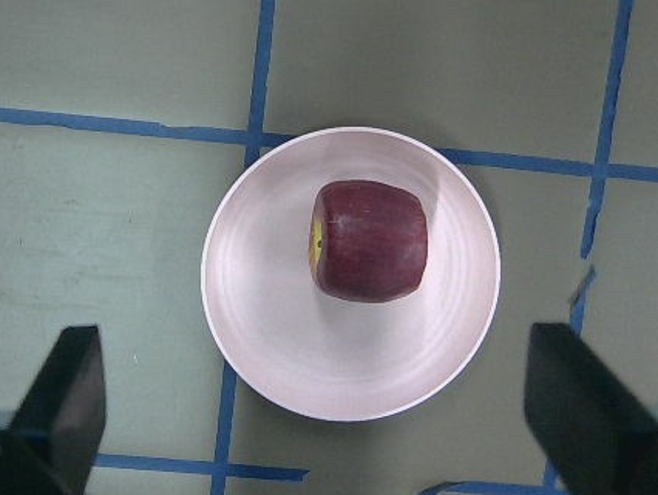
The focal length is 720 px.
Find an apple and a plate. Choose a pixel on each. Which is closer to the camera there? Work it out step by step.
Apple: pixel (371, 238), depth ≈ 40.4 cm
Plate: pixel (264, 297), depth ≈ 48.3 cm
Compare the depths: 40.4 < 48.3
Closer to the camera: apple
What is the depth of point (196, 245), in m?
0.482
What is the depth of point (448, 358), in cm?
47.6
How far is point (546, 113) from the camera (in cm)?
47.5
